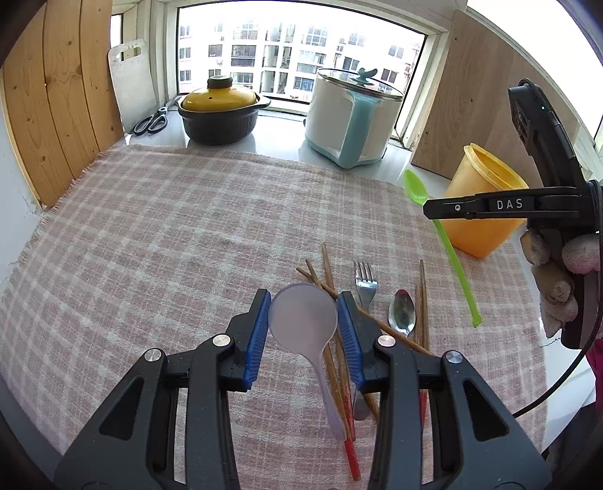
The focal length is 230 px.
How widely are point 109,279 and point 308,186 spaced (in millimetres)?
303

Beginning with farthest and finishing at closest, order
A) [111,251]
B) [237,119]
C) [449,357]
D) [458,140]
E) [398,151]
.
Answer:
[398,151], [458,140], [237,119], [111,251], [449,357]

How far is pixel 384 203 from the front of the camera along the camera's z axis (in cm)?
35.3

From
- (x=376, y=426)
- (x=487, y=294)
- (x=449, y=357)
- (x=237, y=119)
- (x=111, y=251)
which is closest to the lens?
(x=449, y=357)

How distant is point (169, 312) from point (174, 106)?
58.5cm

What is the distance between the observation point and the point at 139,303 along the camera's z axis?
19.2cm

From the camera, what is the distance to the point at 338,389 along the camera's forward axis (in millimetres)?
175

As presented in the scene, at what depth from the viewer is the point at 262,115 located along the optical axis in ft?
1.674

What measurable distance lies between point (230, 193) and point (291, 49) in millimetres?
418

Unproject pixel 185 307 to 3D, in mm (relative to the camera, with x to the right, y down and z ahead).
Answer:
(-117, 69, 202)

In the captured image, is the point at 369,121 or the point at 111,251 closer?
the point at 111,251

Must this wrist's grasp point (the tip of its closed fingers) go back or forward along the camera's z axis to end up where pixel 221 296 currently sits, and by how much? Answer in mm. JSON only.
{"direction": "forward", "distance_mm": 88}

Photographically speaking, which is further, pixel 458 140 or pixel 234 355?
pixel 458 140

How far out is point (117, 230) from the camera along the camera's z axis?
239 millimetres

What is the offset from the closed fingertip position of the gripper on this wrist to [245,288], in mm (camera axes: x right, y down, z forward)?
(-58, 16, 98)

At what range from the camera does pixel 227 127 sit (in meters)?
0.366

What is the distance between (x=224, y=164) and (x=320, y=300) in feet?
1.029

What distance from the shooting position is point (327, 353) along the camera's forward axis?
0.195m

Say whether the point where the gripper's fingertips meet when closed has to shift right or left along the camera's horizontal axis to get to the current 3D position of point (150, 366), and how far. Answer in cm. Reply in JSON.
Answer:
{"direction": "left", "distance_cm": 5.2}

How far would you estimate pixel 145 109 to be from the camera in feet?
1.419

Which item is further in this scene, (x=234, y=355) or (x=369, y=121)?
(x=369, y=121)

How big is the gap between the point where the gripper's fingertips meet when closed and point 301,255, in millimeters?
136

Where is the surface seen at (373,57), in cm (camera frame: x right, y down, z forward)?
(17.0, -43.6, 41.5)

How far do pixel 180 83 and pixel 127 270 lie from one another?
58.4 cm

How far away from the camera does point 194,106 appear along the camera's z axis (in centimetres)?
32.6

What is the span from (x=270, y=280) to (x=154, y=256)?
0.140 m

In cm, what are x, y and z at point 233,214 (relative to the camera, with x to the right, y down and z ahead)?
(-8.8, -3.1, 28.8)
